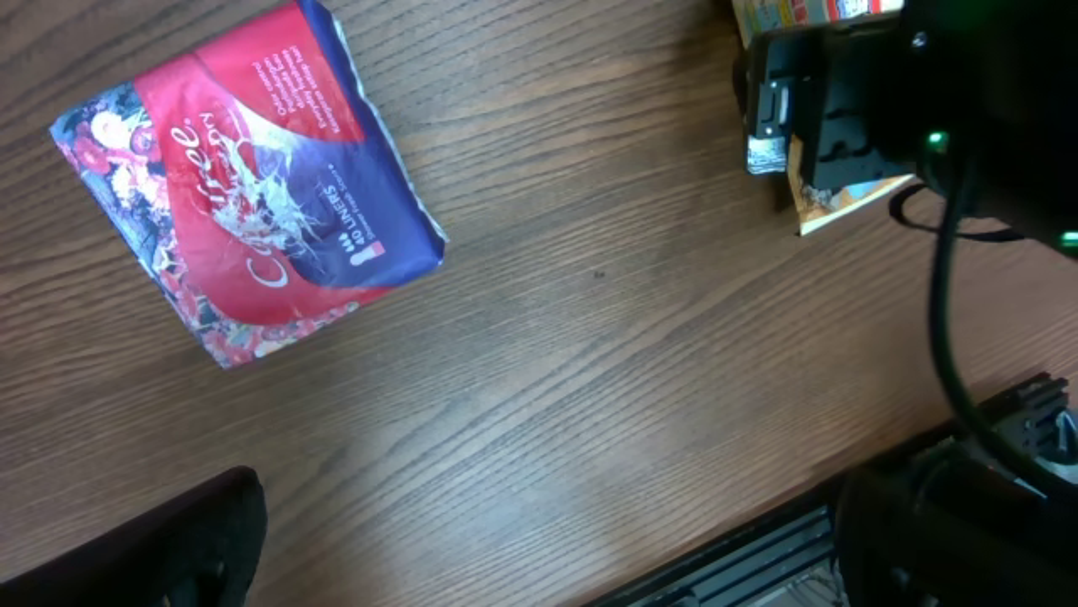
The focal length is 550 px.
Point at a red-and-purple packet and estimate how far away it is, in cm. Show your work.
Location: (233, 159)
Opposite edges: (183, 56), (319, 327)
Apparent size = √((319 - 183)² + (327 - 56)²) = 303 px
True size ≈ 12.6 cm
Distance from the camera = focal length × true size / apparent size = 550 × 12.6 / 303 = 22.9 cm
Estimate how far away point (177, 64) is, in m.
0.221
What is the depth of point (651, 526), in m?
0.417
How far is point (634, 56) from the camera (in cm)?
32.2
